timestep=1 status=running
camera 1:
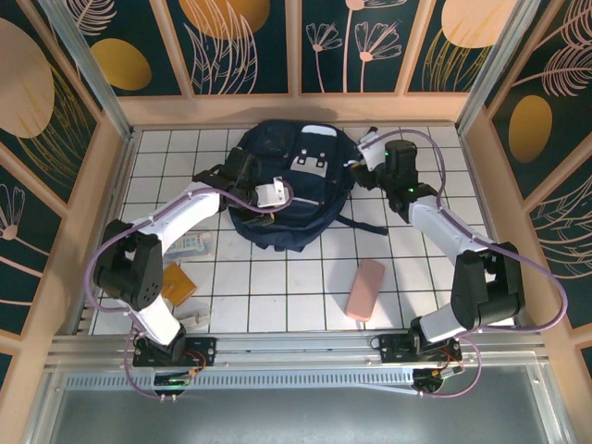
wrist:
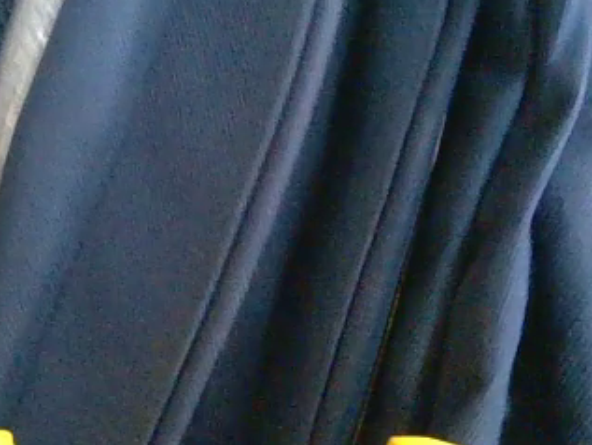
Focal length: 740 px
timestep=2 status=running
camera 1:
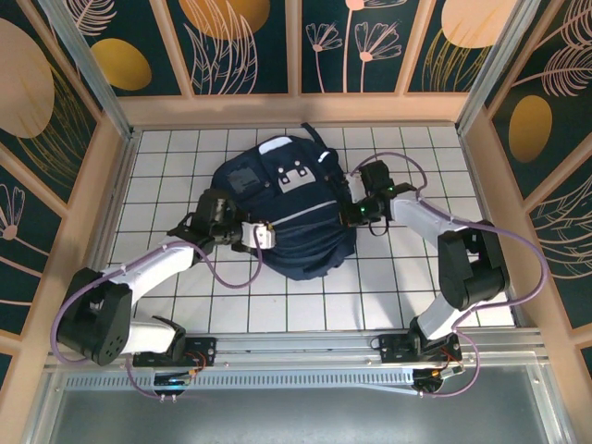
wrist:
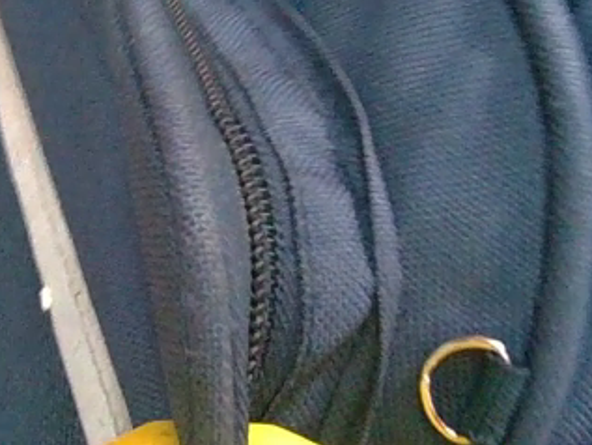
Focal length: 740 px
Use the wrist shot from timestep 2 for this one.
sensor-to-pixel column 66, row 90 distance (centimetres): 15.5
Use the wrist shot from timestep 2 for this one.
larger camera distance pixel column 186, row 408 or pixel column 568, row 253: pixel column 568, row 253
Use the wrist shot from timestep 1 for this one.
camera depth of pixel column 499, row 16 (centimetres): 13.8
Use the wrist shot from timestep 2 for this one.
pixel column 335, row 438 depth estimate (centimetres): 12.2
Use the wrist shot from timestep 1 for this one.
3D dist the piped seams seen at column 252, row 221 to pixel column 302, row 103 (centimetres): 2.4
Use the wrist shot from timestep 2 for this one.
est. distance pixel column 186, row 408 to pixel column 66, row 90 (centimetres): 9.2
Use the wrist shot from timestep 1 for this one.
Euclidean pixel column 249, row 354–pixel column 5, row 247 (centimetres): 5.3
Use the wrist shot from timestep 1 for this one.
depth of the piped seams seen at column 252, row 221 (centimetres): 14.1
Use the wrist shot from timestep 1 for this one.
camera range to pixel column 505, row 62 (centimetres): 13.8
